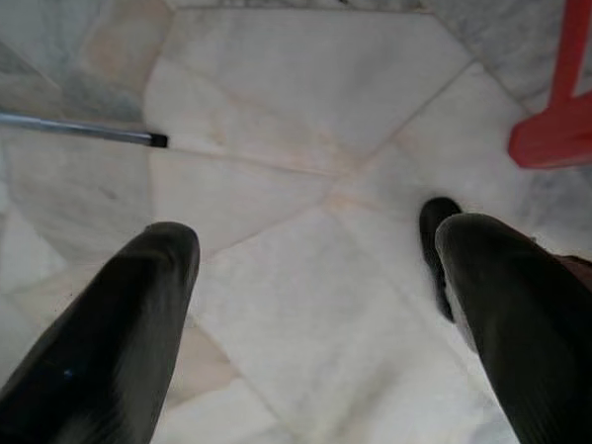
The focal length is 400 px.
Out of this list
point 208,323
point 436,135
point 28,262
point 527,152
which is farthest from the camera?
point 28,262

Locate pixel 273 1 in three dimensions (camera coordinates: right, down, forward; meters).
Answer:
(-0.036, -0.344, 0.617)

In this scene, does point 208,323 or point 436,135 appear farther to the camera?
point 208,323

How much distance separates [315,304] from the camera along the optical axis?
2.224 ft

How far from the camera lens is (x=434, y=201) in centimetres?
61.1

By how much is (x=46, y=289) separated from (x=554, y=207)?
948 millimetres

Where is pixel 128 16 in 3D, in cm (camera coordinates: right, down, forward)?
(-28.4, -34.9, 67.0)

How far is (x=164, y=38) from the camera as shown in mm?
661

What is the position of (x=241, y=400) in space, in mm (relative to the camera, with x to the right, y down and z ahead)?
(-100, 330, 736)

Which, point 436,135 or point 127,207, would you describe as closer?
point 436,135

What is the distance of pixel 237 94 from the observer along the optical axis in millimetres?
650

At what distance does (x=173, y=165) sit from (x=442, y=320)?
518 millimetres

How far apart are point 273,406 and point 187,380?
17.1 cm

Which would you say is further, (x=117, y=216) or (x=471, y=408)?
(x=117, y=216)

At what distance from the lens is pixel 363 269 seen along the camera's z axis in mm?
653

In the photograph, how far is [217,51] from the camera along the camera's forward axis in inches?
25.44

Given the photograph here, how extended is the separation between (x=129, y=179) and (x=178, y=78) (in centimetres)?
20.1

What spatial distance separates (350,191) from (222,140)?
229 mm

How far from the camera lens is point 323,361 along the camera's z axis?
0.69 metres

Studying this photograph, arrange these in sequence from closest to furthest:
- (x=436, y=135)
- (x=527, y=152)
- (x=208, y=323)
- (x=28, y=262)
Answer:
1. (x=527, y=152)
2. (x=436, y=135)
3. (x=208, y=323)
4. (x=28, y=262)

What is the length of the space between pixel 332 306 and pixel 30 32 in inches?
29.62

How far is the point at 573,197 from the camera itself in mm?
581

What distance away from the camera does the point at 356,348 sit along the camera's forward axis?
674 millimetres
